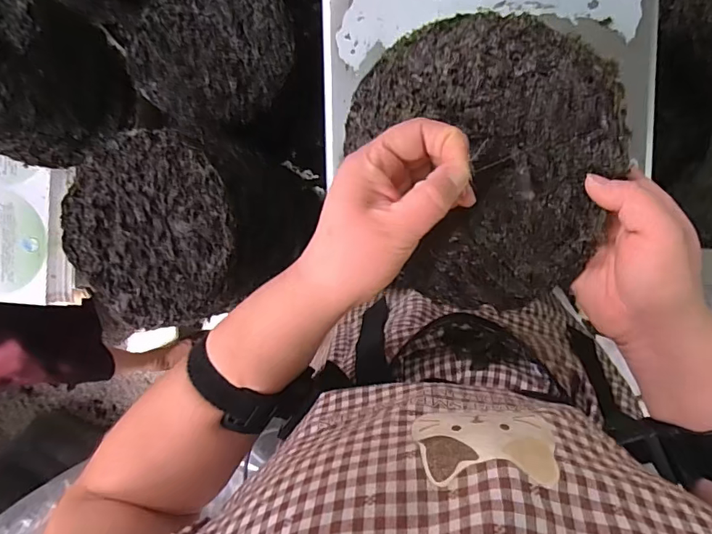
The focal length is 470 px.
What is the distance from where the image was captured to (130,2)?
68.2cm

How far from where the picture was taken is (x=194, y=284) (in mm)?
475

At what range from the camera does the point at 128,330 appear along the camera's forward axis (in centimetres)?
145.2

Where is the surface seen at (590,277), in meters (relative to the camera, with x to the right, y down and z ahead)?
(0.165, 0.007, 0.319)

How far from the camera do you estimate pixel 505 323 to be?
446mm

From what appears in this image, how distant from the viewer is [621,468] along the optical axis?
209mm

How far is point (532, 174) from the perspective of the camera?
12.37 inches

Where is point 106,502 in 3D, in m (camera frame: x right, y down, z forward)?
(-0.157, 0.150, 0.306)

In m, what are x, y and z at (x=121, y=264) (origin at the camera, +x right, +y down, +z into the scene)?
(-0.241, -0.003, 0.501)

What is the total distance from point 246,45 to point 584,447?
56.1cm

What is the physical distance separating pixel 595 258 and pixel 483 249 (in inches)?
3.01

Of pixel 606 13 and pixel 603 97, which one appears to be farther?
pixel 606 13

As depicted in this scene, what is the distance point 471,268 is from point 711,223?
1.510 ft

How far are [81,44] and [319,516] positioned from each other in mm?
649

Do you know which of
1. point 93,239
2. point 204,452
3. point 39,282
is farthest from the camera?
point 39,282

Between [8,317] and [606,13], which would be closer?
[606,13]

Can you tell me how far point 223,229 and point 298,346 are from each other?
0.200 metres

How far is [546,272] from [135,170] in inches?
16.00

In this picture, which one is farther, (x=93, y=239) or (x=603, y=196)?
(x=93, y=239)

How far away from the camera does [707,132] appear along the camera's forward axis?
57.6 centimetres

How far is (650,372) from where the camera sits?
0.981 feet

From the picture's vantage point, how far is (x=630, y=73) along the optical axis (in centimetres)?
44.6

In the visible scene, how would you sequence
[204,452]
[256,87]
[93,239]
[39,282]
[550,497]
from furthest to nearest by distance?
[39,282] → [256,87] → [93,239] → [204,452] → [550,497]
